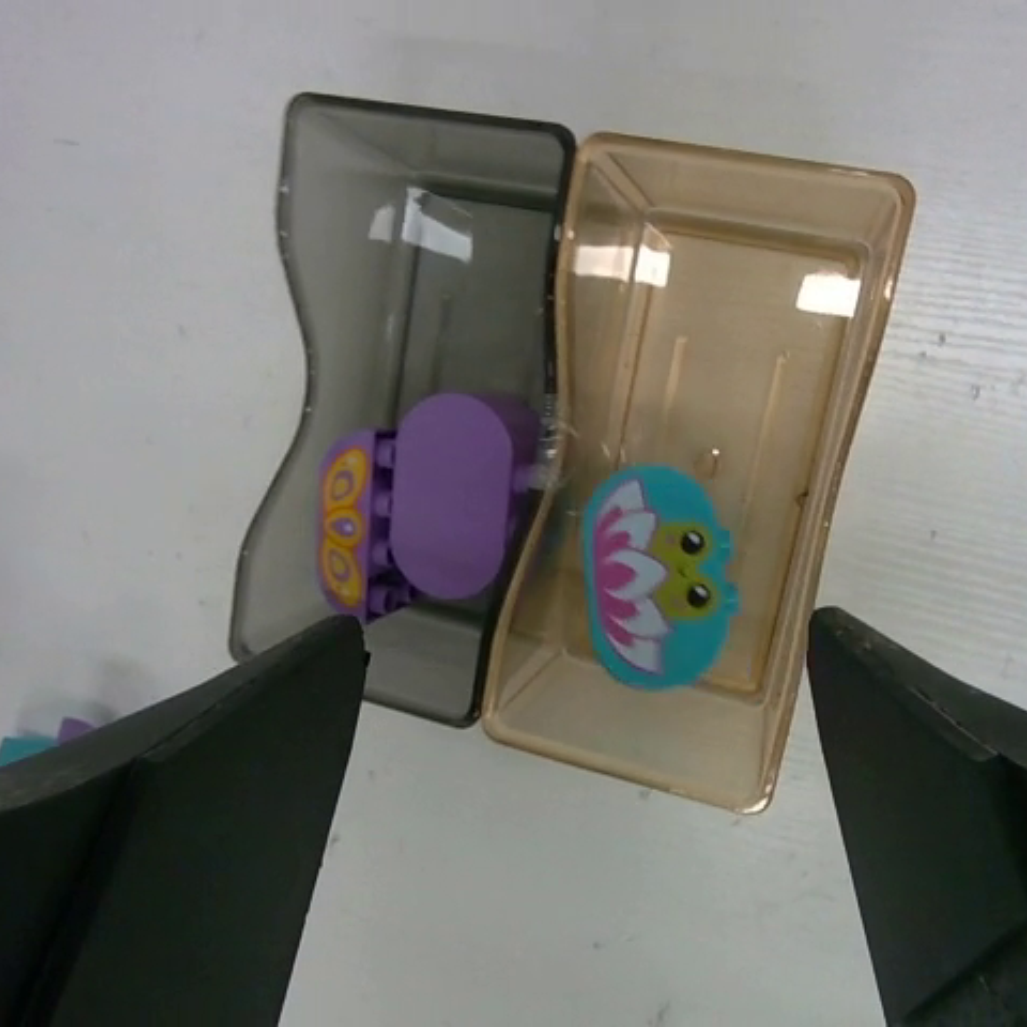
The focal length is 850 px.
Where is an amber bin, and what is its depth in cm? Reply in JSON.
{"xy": [726, 279], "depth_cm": 26.0}
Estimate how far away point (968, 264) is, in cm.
24.4
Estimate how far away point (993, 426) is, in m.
0.250
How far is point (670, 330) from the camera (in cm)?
26.7
